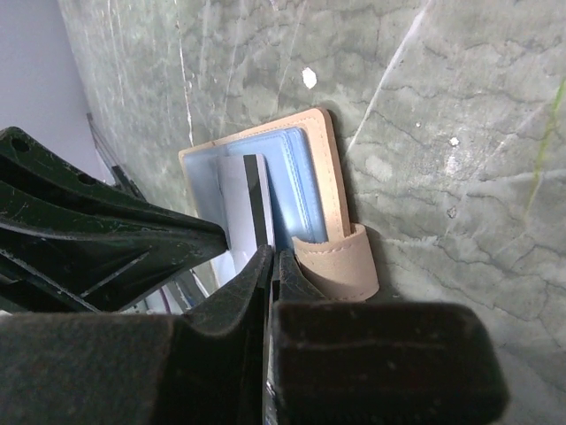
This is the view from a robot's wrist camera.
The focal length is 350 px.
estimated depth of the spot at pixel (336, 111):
11.2 centimetres
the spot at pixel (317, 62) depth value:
11.2 centimetres
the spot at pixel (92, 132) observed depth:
68.1 centimetres
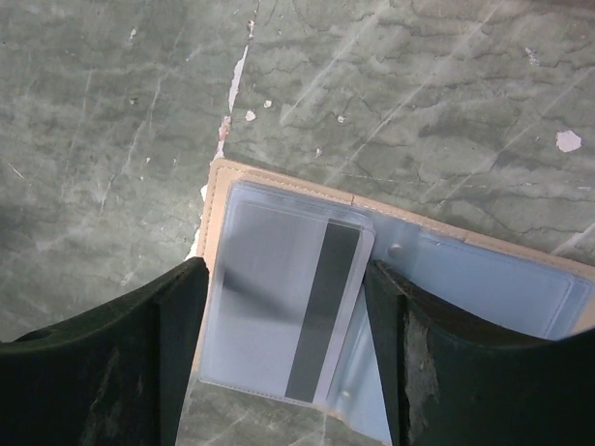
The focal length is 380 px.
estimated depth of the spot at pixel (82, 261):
19.5 centimetres
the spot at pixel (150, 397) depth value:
9.5 centimetres
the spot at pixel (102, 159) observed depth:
17.4 centimetres
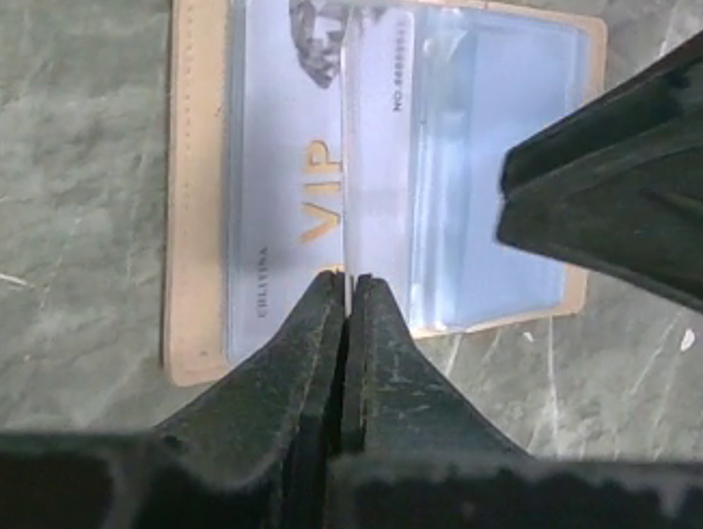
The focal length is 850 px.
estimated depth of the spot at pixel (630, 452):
35.0 centimetres
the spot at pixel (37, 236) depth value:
19.3 centimetres
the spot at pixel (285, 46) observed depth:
21.7 centimetres
